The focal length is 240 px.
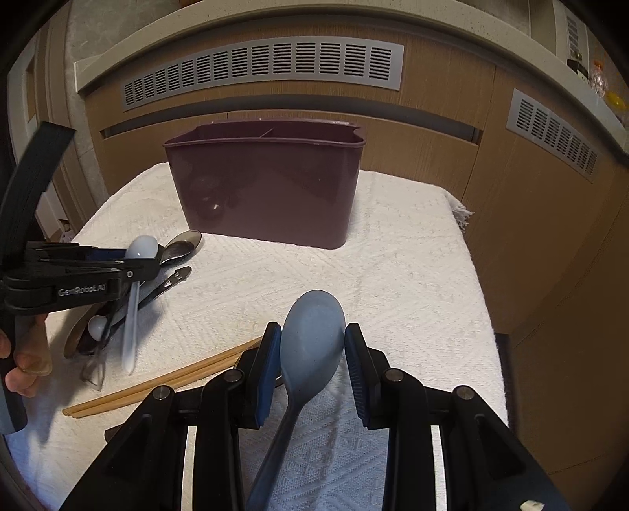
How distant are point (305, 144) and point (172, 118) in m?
0.420

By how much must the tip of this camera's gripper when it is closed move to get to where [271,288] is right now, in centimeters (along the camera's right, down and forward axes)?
(-3.5, -1.9, 6.8)

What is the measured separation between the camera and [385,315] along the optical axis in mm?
181

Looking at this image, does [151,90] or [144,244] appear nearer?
[144,244]

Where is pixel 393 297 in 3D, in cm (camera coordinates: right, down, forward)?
(6.7, 2.5, 19.3)

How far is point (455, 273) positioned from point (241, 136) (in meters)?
0.269

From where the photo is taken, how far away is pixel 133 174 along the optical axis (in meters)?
0.477

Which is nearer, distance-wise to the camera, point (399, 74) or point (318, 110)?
point (399, 74)

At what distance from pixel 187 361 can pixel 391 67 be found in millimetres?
428

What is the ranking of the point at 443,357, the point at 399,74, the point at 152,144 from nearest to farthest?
the point at 443,357 < the point at 399,74 < the point at 152,144

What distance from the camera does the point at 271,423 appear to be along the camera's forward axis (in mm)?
122

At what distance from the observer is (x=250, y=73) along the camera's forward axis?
0.293 meters

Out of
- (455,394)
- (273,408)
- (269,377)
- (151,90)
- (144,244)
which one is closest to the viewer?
(455,394)

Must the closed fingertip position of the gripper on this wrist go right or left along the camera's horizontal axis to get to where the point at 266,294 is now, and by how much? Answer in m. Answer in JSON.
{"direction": "left", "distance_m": 0.038}

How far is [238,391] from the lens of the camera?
0.223 ft

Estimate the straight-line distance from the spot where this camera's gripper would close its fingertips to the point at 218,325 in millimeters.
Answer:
83

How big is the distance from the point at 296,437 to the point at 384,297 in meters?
0.127

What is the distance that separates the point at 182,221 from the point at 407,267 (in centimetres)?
25.8

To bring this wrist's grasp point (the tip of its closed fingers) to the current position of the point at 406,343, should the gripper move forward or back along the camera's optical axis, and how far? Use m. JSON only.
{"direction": "forward", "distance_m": 0.033}

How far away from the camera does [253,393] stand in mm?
67

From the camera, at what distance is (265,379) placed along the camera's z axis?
7.6 centimetres

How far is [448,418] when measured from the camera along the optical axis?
0.184ft

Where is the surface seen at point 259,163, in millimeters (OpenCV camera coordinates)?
(-43, -83, 179)

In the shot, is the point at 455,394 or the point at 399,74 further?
the point at 399,74

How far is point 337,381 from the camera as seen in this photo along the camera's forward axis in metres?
0.143

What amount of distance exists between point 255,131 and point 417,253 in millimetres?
215

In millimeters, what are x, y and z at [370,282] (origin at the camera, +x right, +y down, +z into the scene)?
(50, 13, 204)
